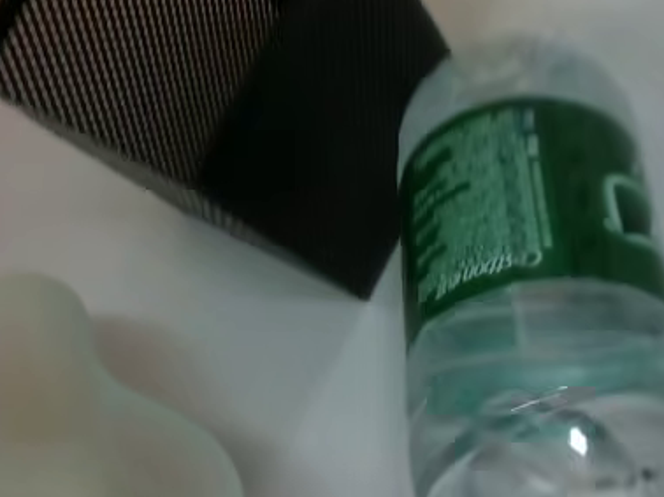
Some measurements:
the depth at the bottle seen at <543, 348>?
7.8 in
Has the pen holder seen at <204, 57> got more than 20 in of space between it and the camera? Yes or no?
no
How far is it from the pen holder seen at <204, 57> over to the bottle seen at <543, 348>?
5.9 in
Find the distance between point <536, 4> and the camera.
12.4 in
